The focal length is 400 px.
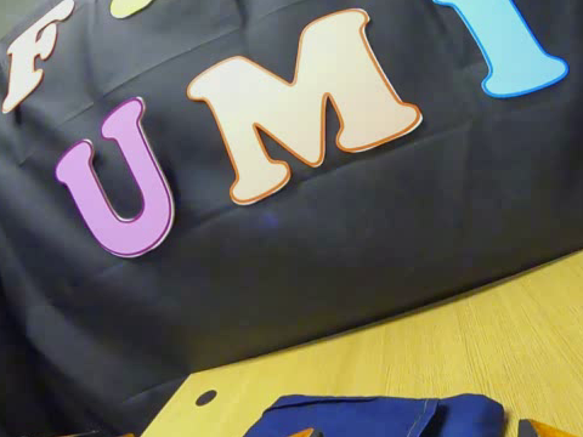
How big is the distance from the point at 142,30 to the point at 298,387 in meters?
0.898

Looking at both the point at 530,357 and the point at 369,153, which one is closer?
the point at 530,357

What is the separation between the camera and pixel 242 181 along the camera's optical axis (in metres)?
0.755

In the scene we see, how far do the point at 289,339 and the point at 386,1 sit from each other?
799mm

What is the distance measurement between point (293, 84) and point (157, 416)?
846 mm

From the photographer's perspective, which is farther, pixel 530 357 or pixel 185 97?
pixel 185 97

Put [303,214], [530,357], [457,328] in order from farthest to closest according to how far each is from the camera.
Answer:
[303,214], [457,328], [530,357]

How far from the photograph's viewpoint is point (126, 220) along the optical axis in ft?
2.733

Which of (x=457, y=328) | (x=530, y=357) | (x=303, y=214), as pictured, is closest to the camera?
(x=530, y=357)

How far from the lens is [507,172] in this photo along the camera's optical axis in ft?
2.005

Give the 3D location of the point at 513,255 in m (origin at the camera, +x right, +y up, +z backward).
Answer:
(0.406, -0.072, -0.633)

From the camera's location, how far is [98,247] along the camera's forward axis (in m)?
0.873

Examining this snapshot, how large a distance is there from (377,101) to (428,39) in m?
0.168

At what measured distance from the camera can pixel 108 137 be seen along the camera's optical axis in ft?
2.663

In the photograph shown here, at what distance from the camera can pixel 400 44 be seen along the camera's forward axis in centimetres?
64.1

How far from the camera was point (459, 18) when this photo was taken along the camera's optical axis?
1.948ft

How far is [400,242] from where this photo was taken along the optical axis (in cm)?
69.0

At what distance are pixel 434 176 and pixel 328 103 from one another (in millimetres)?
248

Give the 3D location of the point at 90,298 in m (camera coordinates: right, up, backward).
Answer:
(-0.548, -0.204, -0.915)

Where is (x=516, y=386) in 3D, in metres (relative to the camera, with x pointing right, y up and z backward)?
(0.256, -0.226, -0.362)

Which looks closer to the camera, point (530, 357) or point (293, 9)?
point (530, 357)

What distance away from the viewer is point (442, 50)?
0.617 meters

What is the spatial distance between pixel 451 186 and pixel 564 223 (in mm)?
236
